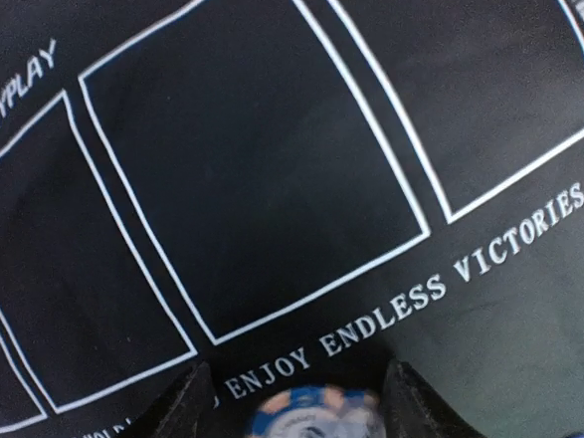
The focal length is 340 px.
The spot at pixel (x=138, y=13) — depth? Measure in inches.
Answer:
3.4 in
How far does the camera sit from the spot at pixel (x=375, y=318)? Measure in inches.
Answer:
3.6 in
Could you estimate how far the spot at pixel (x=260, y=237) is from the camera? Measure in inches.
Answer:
3.6 in
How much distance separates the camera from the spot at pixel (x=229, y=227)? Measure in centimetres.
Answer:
9.1 cm
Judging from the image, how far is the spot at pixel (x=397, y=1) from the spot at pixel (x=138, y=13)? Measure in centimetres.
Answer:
8.0 cm
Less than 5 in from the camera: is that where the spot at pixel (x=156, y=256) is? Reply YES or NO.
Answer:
YES
